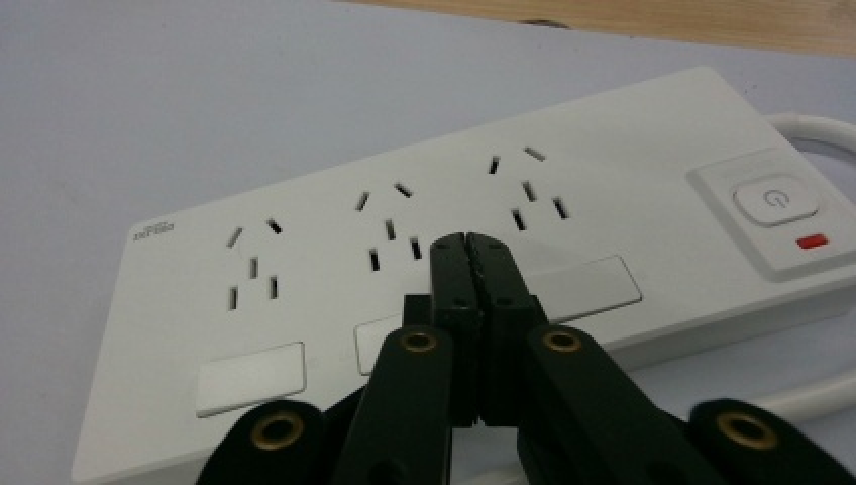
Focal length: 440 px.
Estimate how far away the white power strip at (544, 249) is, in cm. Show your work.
Physical span ≈ 21.0 cm
Endpoints: (97, 368), (821, 176)
Span in the image = √((821 - 97)² + (368 - 176)²) = 749 px
Distance = focal length · physical span / span in the image = 440 · 21.0 / 749 = 12.3 cm
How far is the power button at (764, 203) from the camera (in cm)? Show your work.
Physical span ≈ 1.8 cm
Endpoints: (741, 210), (807, 191)
Span in the image = √((807 - 741)² + (210 - 191)²) = 69 px
Distance = focal length · physical span / span in the image = 440 · 1.8 / 69 = 11.5 cm
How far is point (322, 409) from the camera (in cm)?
10.5
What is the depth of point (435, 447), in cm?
5.2
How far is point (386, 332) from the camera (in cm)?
11.5
